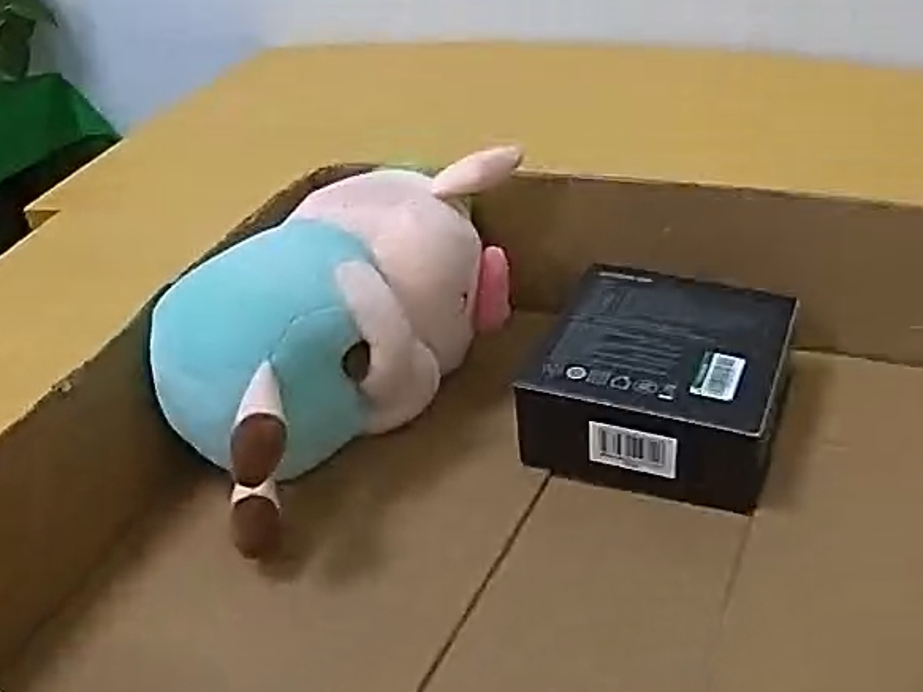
Where would the plush pig at pixel (322, 330) land, top or bottom, once the image is given a quarter-turn clockwise?
top

Would shoving the plush pig at pixel (322, 330) rightward bring it closer to the middle of the picture?
yes

